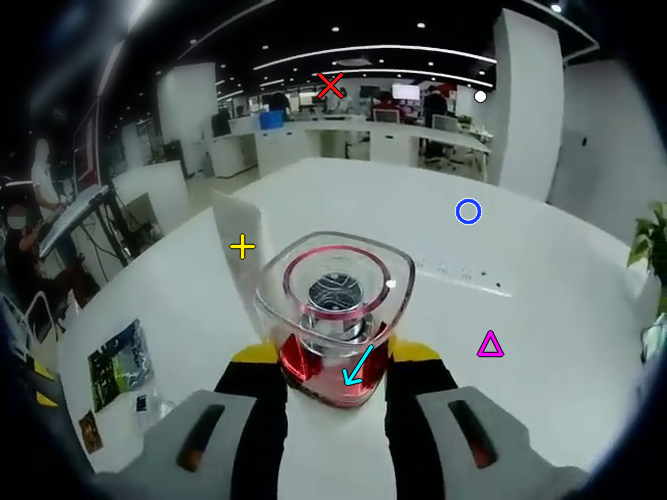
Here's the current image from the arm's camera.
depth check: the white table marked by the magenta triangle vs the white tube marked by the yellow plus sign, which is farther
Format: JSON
{"answer": "white table"}
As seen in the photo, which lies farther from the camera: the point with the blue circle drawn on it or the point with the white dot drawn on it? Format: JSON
{"answer": "point with the white dot drawn on it"}
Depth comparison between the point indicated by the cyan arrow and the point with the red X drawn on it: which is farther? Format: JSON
{"answer": "point with the red X drawn on it"}
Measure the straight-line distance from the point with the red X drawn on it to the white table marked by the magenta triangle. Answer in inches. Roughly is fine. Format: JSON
{"answer_in": 233}
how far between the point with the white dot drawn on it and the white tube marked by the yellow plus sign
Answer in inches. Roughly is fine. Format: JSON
{"answer_in": 236}
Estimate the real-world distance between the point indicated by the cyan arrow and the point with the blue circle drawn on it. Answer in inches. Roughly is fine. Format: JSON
{"answer_in": 21}
